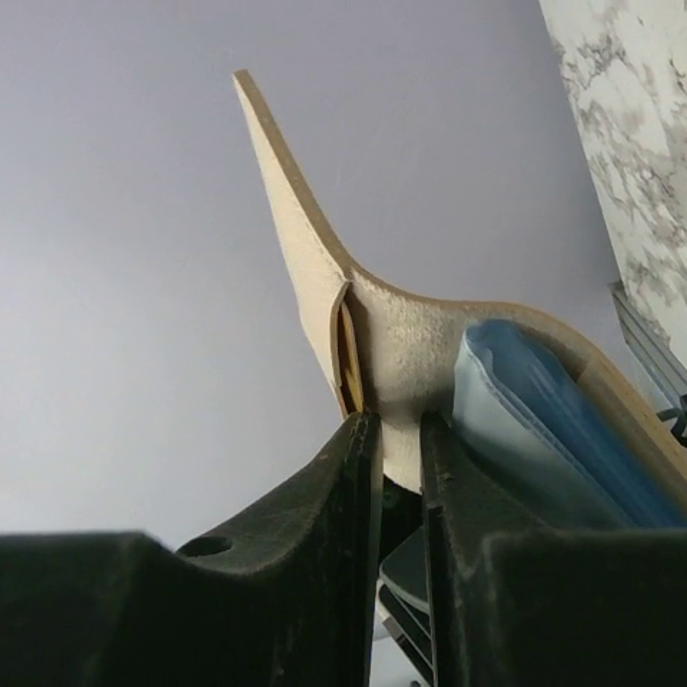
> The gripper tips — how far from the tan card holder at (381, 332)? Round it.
The fingertips are 1 in from the tan card holder at (381, 332).
